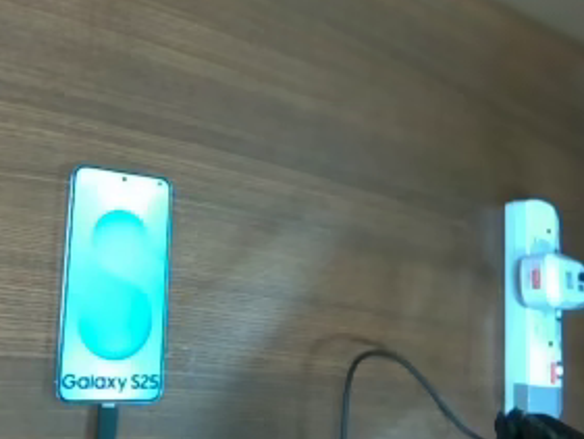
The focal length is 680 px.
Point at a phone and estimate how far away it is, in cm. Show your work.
Location: (117, 242)
Edges: (109, 401), (121, 173)
Span in the image = √((121 − 109)² + (401 − 173)²) = 228 px
Physical span ≈ 14.4 cm
Distance from the camera = focal length × physical span ÷ span in the image = 680 × 14.4 ÷ 228 = 42.9 cm
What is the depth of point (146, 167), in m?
0.463
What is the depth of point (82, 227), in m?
0.424
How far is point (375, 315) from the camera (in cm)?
55.2
